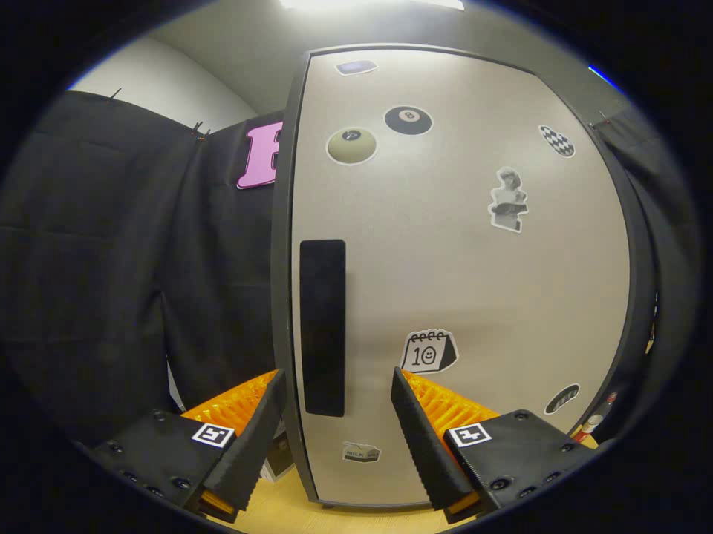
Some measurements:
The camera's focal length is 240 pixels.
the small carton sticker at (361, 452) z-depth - 18.0 centimeters
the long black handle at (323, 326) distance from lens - 15.2 centimeters
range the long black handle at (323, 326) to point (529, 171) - 22.7 centimeters
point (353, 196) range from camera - 18.5 centimeters
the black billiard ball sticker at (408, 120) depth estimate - 17.9 centimeters
